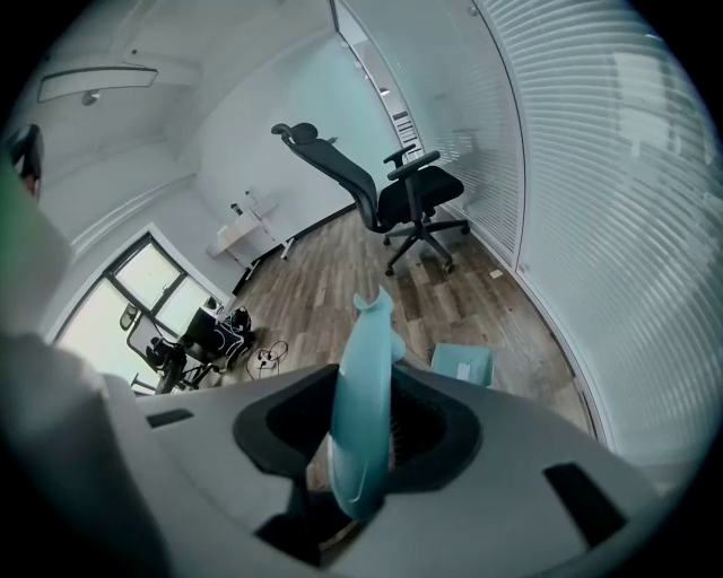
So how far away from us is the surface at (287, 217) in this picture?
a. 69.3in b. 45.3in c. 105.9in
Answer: c.
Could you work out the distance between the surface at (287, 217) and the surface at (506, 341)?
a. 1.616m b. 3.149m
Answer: b.
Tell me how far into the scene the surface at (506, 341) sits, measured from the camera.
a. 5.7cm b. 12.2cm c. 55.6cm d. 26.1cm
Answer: c.
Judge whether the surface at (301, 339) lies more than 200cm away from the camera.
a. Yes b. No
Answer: b.
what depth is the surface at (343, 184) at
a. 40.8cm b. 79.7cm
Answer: b.
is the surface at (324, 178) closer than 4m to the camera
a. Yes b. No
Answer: a.
